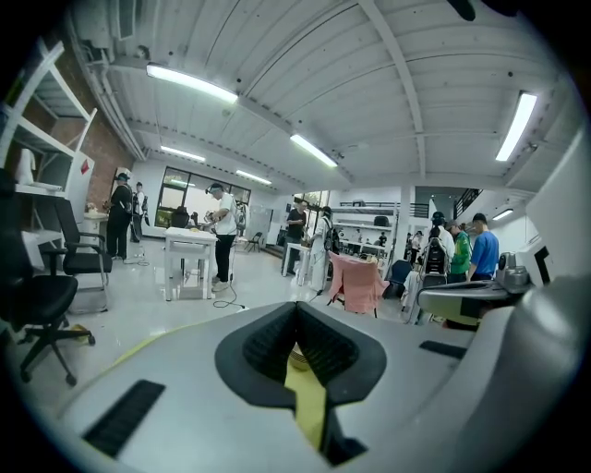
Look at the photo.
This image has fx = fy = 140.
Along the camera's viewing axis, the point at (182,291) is 5.1 feet out.
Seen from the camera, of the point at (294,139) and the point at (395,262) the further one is the point at (395,262).
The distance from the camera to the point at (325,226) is 8.5 feet.
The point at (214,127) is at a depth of 7.9 feet.
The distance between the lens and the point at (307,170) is 13.7 feet.
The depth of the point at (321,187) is 16.4 feet.
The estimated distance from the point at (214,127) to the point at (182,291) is 10.7 feet.
